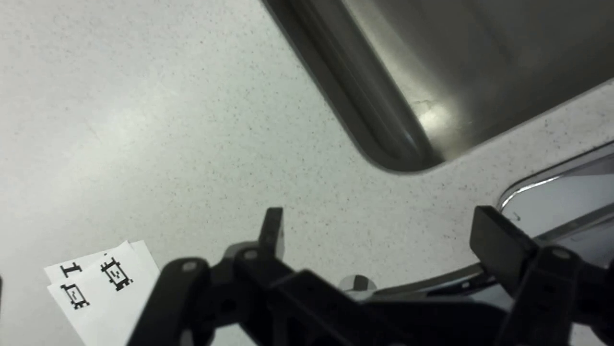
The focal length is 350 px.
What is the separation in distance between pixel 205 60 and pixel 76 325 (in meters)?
0.455

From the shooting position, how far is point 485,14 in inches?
13.93

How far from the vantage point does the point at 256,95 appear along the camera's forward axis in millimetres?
299

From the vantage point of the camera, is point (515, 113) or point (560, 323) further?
point (515, 113)

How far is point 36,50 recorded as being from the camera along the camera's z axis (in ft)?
1.215

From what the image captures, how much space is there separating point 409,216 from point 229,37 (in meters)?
0.208

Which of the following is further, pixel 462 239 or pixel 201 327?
pixel 462 239

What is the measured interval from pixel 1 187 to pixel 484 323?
23.43 inches

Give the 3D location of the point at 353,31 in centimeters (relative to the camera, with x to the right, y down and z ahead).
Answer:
(4.9, -15.6, 38.7)

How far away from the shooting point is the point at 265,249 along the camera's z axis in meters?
0.119

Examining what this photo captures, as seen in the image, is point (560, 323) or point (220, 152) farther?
point (220, 152)

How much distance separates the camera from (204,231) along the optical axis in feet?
1.212

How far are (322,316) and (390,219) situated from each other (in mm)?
221

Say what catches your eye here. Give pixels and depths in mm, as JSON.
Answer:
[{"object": "base plate", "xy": [551, 199], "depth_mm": 238}]

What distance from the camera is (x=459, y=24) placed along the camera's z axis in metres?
0.363

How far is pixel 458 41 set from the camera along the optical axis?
368 millimetres

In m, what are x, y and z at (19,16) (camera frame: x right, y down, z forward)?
(-0.297, -0.162, 0.363)

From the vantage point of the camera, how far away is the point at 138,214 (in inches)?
15.60
